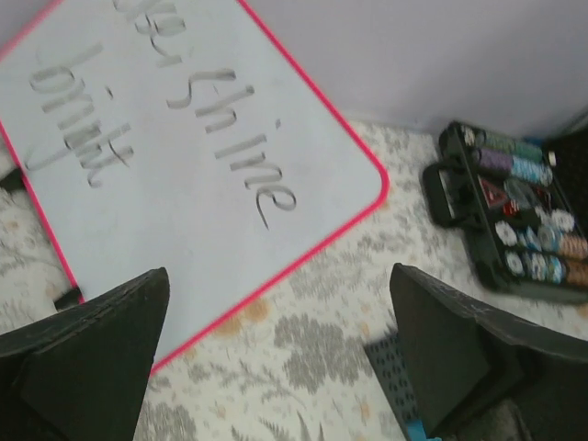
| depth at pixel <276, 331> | 45.5cm. |
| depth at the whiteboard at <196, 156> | 36.3cm. |
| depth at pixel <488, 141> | 72.8cm. |
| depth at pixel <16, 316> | 36.9cm. |
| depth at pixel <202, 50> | 38.2cm. |
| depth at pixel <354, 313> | 50.6cm. |
